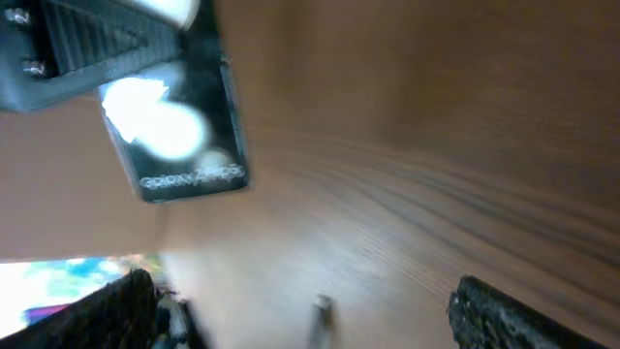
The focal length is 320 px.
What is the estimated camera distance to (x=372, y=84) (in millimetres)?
195

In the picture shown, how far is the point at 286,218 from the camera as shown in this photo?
279mm

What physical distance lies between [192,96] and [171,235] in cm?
63.4

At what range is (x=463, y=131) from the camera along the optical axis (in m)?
0.145

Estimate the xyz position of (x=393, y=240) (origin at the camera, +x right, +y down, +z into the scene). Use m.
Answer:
(0.048, 0.038, 0.176)

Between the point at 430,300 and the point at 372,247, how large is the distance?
44 millimetres

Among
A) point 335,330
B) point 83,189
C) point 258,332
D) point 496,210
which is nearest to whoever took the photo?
point 496,210

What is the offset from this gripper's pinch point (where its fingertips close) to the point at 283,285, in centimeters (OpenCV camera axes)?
(-2.1, 6.5, 18.5)

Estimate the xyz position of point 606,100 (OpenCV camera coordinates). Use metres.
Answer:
(0.100, -0.024, 0.104)

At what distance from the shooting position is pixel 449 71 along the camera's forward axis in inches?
5.99

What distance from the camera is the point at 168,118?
175 mm

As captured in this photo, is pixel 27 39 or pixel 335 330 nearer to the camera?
pixel 27 39

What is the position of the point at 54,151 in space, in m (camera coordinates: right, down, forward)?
(-0.575, -0.050, 0.709)

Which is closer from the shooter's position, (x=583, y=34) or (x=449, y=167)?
(x=583, y=34)

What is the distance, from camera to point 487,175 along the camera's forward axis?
13.5 centimetres

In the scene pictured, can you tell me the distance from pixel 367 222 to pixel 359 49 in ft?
0.368

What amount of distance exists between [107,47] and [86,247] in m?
0.821

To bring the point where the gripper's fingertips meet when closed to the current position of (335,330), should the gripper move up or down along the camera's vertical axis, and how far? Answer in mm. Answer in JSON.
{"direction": "down", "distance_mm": 73}

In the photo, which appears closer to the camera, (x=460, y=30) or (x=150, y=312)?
(x=150, y=312)

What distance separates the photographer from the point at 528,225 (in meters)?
0.121

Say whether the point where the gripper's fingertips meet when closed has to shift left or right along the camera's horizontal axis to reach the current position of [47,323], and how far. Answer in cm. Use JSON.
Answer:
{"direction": "left", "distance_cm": 5.1}

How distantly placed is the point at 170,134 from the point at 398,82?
0.436ft

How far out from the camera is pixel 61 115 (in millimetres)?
701

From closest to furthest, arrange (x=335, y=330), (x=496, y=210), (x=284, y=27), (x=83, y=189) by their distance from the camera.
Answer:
1. (x=496, y=210)
2. (x=335, y=330)
3. (x=284, y=27)
4. (x=83, y=189)

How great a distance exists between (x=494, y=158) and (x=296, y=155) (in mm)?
162

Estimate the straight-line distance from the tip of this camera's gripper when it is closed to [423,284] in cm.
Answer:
9.0

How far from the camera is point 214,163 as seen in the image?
189mm
